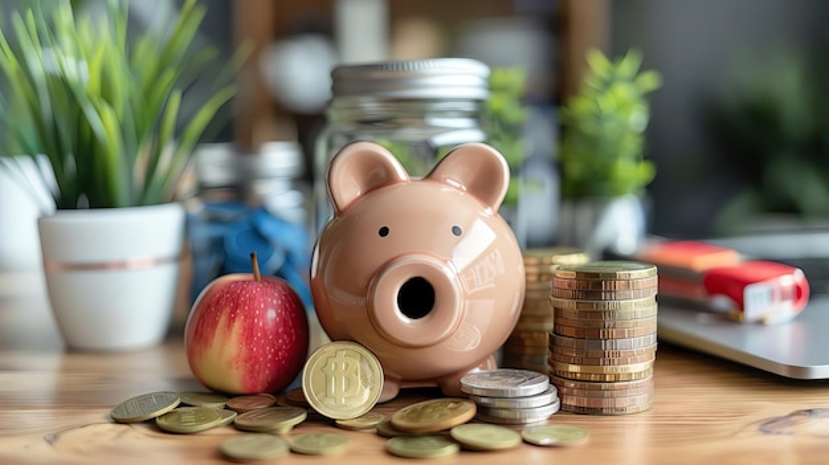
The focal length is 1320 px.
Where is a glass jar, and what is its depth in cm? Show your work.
Pixel: (401, 114)
Opposite edges: (315, 151), (487, 77)
Size in the image = sqrt((487 - 315)^2 + (151 - 77)^2) = 187 px
Real size: about 11.7 cm
Distance = focal length * real size / size in the image = 1320 * 11.7 / 187 = 82.6 cm
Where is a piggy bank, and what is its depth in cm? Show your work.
Pixel: (420, 264)
Opposite edges: (386, 150), (446, 394)
Size in the image = sqrt((446 - 386)^2 + (394 - 150)^2) = 251 px
Real size: about 13.1 cm
Distance = focal length * real size / size in the image = 1320 * 13.1 / 251 = 68.9 cm
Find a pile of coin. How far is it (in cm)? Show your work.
Pixel: (604, 337)
Opposite edges: (601, 413), (605, 261)
Size in the image = sqrt((605 - 601)^2 + (413 - 261)^2) = 152 px
Real size: about 7.7 cm
Distance = focal length * real size / size in the image = 1320 * 7.7 / 152 = 66.9 cm
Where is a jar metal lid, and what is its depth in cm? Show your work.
Pixel: (413, 80)
Opposite edges: (333, 80), (487, 78)
Size in the image = sqrt((487 - 333)^2 + (80 - 78)^2) = 154 px
Real size: about 9.4 cm
Distance = focal length * real size / size in the image = 1320 * 9.4 / 154 = 80.6 cm
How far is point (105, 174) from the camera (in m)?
0.83
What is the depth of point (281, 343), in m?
0.70
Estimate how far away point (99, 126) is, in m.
0.81
